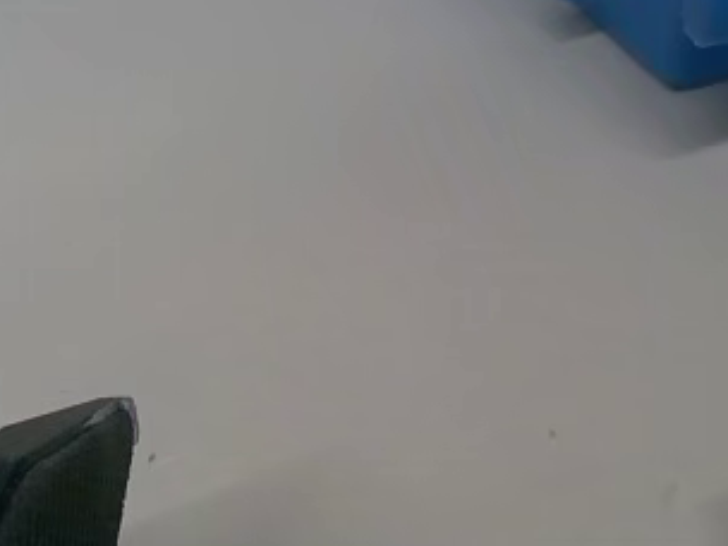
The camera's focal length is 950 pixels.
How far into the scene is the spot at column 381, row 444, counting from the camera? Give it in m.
0.135 metres.

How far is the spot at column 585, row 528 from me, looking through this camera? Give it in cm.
12.1 centimetres.

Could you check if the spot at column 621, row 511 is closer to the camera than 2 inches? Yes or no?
No.

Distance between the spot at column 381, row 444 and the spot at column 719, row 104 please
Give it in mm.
113 millimetres.

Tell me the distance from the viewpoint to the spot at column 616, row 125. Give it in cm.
19.7 centimetres.

